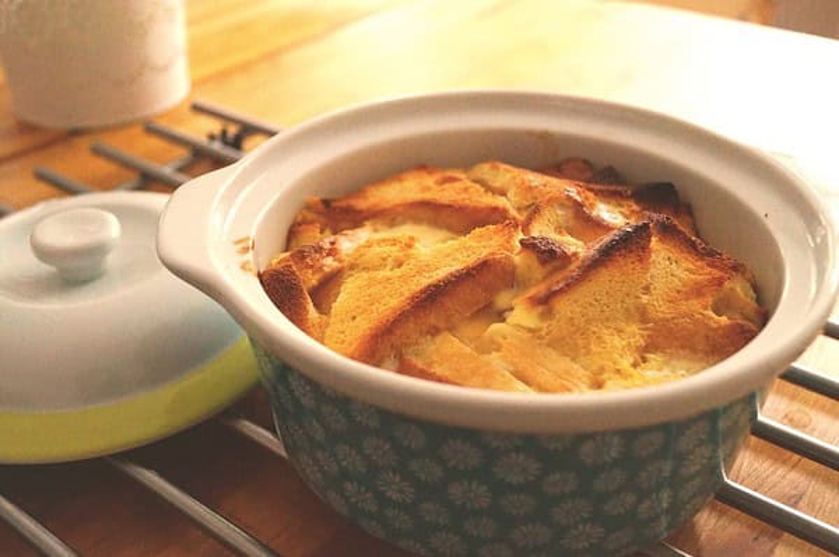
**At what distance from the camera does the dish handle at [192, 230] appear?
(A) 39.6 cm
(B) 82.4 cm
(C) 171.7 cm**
(A)

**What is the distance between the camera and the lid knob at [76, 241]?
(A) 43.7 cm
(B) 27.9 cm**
(A)

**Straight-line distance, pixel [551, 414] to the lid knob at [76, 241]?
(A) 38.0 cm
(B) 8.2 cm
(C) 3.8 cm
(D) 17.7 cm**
(D)

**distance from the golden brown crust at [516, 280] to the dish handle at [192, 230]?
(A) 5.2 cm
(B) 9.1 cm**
(B)

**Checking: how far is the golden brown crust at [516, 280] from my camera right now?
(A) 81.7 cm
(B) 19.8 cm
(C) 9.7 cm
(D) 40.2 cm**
(D)

